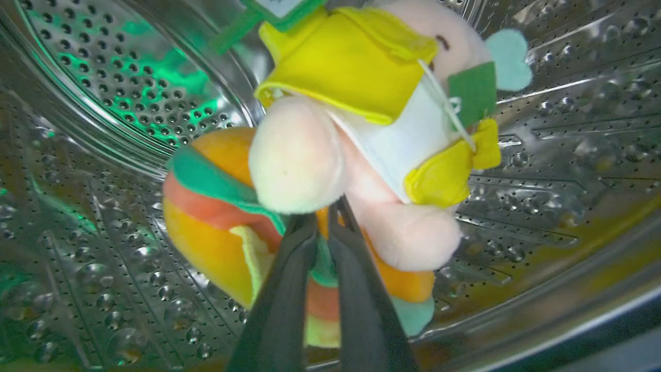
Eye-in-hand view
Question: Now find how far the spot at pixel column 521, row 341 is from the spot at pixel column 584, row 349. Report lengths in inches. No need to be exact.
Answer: Roughly 1 inch.

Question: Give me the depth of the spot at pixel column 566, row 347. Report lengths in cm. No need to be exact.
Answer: Maybe 10 centimetres.

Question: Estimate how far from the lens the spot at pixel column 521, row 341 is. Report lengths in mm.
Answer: Its depth is about 107 millimetres.

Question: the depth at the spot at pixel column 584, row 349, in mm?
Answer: That's 92 millimetres.

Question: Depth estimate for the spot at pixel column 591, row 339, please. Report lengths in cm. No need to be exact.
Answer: Around 9 centimetres.

